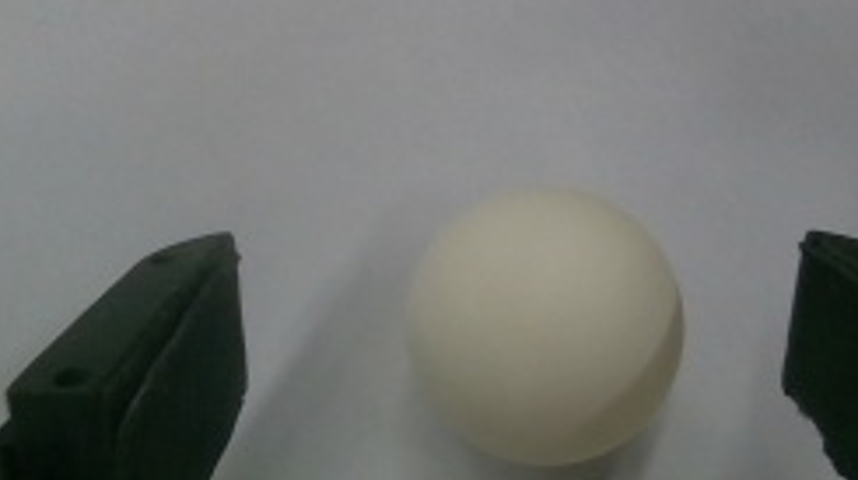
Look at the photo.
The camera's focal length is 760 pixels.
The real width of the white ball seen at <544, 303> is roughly 3.8 centimeters.
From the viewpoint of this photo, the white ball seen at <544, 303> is 9.6 centimeters away.
